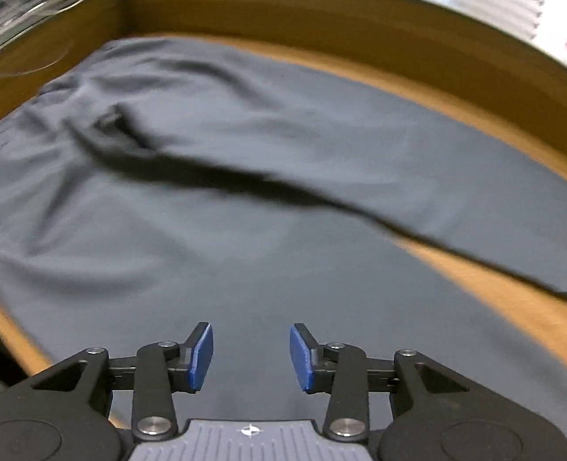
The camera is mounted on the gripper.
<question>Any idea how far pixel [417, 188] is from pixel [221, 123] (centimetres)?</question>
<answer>22.8</answer>
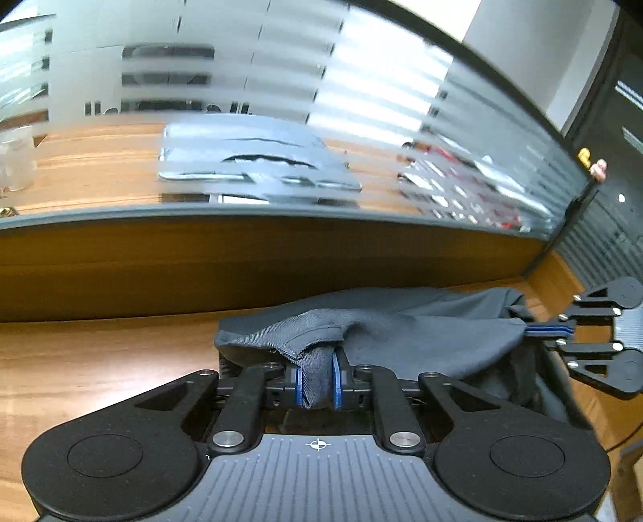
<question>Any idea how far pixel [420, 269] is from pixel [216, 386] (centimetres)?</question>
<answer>36.7</answer>
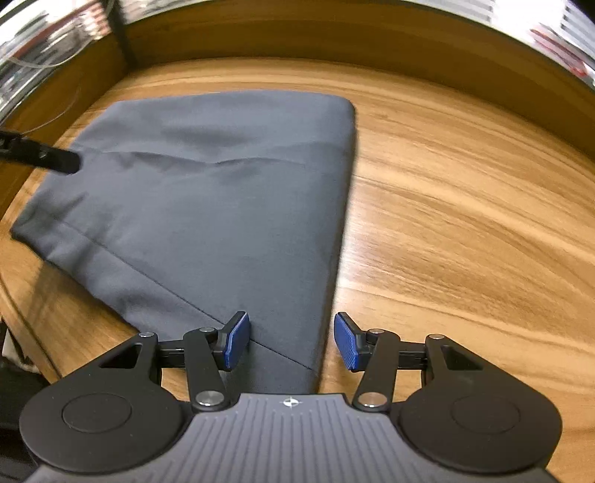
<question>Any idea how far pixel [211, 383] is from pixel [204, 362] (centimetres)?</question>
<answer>1.2</answer>
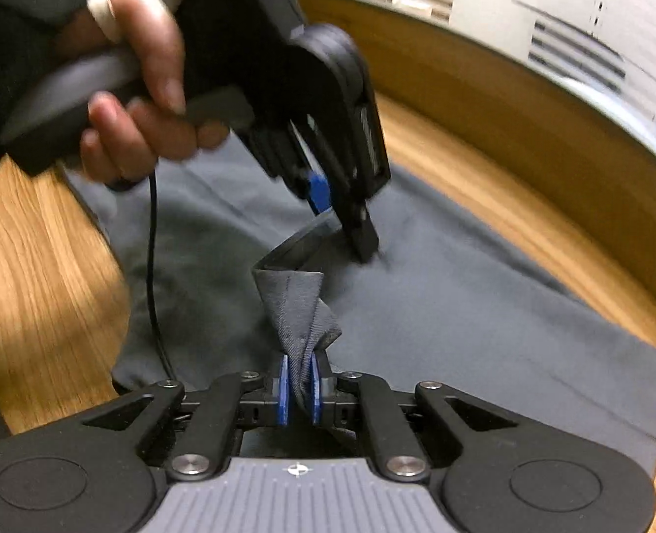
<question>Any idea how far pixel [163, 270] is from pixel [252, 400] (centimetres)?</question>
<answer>21.0</answer>
